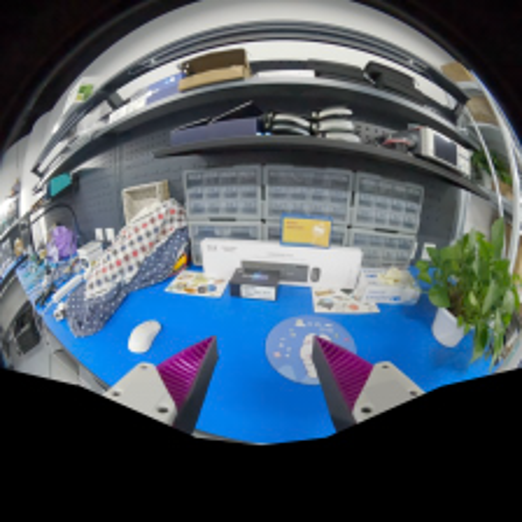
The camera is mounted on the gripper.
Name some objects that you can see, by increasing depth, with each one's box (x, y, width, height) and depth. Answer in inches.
white computer mouse: [128, 322, 33, 32], 16.3 in
round blue mouse pad: [266, 315, 91, 70], 17.5 in
cardboard box: [354, 268, 68, 37], 21.5 in
clear plastic drawer cabinet: [352, 175, 72, 58], 22.1 in
sticker sheet: [312, 287, 68, 28], 23.1 in
yellow box: [282, 217, 49, 30], 23.3 in
small black box: [228, 268, 52, 33], 23.6 in
clear plastic drawer cabinet: [263, 165, 91, 59], 23.8 in
clear plastic drawer cabinet: [347, 228, 70, 40], 25.0 in
white keyboard box: [200, 238, 161, 51], 25.1 in
clear plastic drawer cabinet: [184, 165, 77, 54], 25.9 in
sticker sheet: [165, 270, 63, 28], 27.1 in
clear plastic drawer cabinet: [189, 221, 72, 45], 28.5 in

